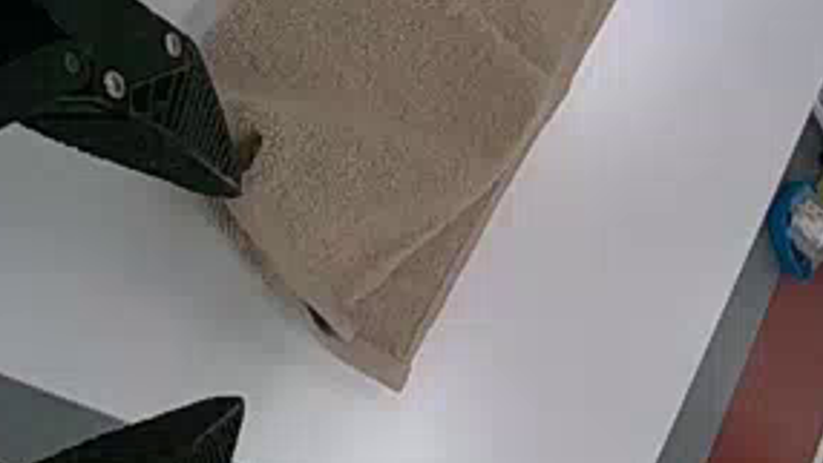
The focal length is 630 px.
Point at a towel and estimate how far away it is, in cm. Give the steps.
Position in the image: (395, 58)
Endpoints: (230, 11), (515, 169)
Apparent size = √((515 − 230)² + (169 − 11)²) = 326 px
True size ≈ 16.3 cm
Distance = focal length × true size ÷ apparent size = 630 × 16.3 ÷ 326 = 31.5 cm
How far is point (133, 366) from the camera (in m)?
0.260
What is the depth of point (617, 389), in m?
0.449
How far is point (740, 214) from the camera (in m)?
0.515
